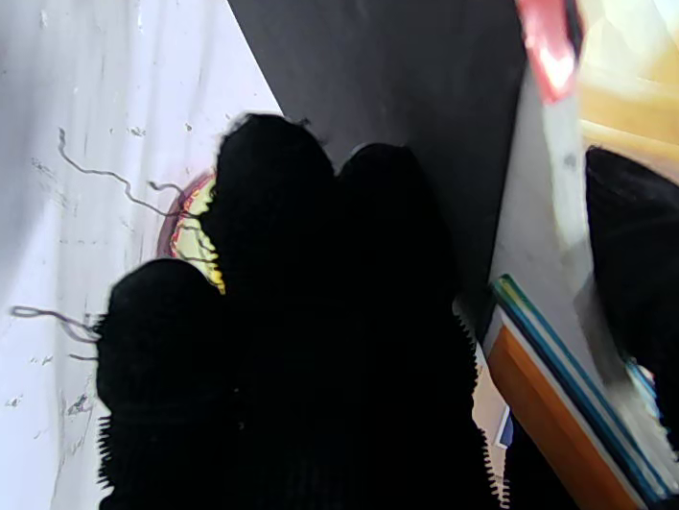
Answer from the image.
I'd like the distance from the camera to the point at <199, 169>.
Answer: The distance from the camera to the point at <199, 169> is 35.5 centimetres.
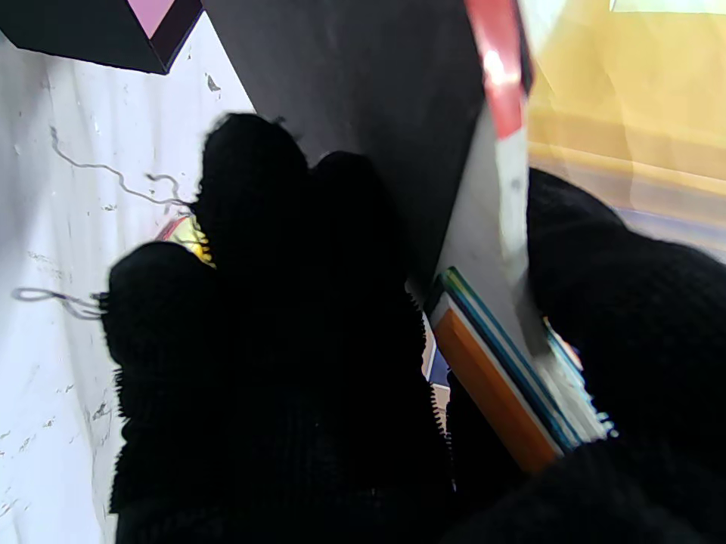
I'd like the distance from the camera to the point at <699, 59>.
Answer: The distance from the camera to the point at <699, 59> is 50.2 centimetres.
